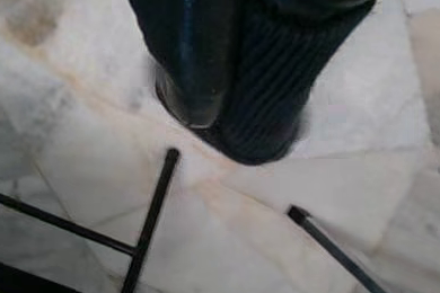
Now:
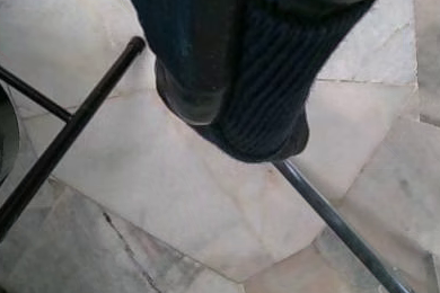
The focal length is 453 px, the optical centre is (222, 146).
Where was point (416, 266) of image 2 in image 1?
out of view
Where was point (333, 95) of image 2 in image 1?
[356, 165]
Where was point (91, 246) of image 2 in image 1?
out of view
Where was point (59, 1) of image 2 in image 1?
[97, 130]
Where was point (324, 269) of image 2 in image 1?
out of view
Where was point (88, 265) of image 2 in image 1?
out of view
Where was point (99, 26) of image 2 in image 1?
[136, 144]
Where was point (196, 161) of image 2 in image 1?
[240, 240]
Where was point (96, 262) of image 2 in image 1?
out of view
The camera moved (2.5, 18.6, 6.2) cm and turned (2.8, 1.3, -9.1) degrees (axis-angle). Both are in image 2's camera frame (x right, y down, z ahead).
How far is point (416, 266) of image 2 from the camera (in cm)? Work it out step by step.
Match in image 1: out of view, so can't triangulate
Depth ≈ 82.5 cm
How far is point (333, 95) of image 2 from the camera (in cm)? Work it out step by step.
Match in image 1: (356, 165)
Lens distortion: small
Without the rotation = (356, 165) rotated by (-2.8, -1.3, 9.1) degrees = (339, 207)
Parallax in y = 207 − 95 = 112 px
Pixels from centre = 207 − 146 = 61 px
Depth = (focal length × move down − pixels from centre × move ahead) / parallax = (453 × 18.6 − 61 × 6.2) / 112 = (8425.8 − 378.2) / 112 = 8047.6 / 112 = 71.9 cm
